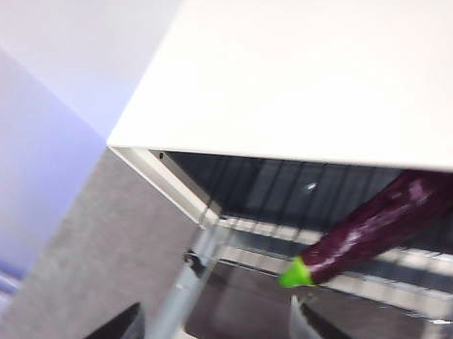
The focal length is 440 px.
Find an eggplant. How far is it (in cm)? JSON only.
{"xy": [419, 197], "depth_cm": 29.9}
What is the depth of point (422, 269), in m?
0.35
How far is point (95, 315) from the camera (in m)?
0.58
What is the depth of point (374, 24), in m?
0.28
